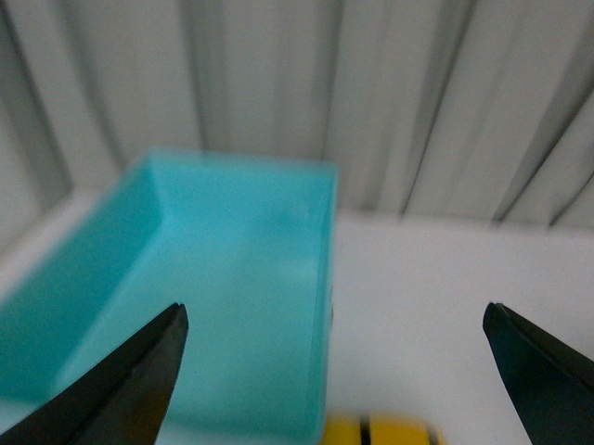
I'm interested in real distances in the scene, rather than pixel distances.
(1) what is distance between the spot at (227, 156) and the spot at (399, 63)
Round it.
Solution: approximately 10 inches
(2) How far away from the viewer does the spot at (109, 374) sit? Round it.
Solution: approximately 3 inches
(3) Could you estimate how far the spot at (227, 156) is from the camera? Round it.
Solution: approximately 20 inches
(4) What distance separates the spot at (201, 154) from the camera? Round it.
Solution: approximately 19 inches
